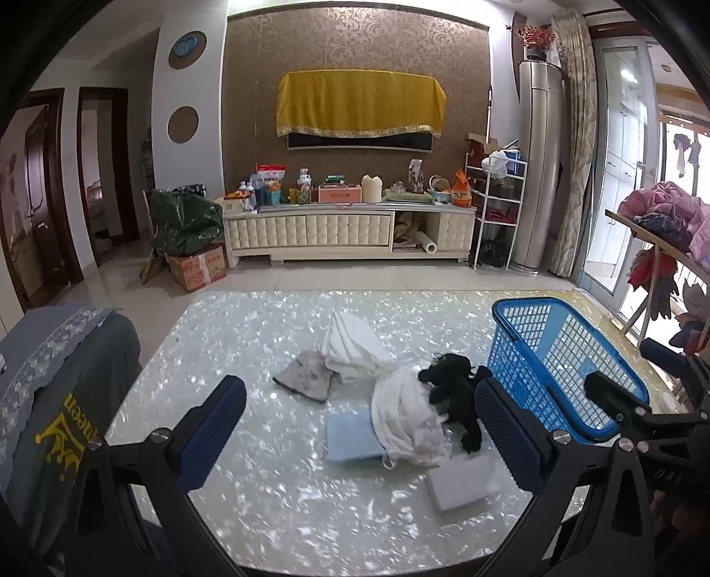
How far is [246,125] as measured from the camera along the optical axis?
62.20 inches

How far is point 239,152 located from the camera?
168.0cm

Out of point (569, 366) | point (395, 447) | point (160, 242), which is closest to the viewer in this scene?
point (395, 447)

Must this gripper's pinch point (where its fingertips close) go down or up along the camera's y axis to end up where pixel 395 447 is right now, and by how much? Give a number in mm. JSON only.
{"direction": "down", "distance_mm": 153}

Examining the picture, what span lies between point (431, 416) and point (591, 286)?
217.3 centimetres

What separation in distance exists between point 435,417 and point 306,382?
0.201 m

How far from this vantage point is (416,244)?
1879 millimetres

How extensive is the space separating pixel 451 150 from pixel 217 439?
7.012 ft

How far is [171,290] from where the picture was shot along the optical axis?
1516 mm

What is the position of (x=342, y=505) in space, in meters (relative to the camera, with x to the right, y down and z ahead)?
(-0.018, 0.240, 0.247)

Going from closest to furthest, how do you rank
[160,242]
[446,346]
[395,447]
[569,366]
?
1. [395,447]
2. [569,366]
3. [446,346]
4. [160,242]

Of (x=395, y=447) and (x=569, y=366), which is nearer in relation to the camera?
(x=395, y=447)

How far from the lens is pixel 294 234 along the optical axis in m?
1.692

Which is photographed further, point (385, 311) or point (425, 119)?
point (425, 119)

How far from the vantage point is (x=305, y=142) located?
1637 mm

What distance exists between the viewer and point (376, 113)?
155.2 cm

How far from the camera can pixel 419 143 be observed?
5.489 feet

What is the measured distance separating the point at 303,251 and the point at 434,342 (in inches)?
54.60

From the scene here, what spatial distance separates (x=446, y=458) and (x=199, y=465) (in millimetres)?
327

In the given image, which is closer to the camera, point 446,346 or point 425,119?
point 446,346

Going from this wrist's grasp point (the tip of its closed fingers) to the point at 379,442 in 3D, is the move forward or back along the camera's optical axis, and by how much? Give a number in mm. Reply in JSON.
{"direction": "forward", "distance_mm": 183}

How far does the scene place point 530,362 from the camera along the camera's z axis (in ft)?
0.901

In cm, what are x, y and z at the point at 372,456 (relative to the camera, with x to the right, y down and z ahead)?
(1.7, 19.3, 29.0)

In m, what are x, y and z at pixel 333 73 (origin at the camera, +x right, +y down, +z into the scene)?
(-0.168, -1.532, 1.387)

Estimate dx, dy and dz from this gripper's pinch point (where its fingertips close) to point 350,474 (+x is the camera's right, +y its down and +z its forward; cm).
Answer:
(-0.9, 18.3, 15.3)

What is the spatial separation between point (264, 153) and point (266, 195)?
428 mm

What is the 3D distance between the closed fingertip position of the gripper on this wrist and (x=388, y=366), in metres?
0.304
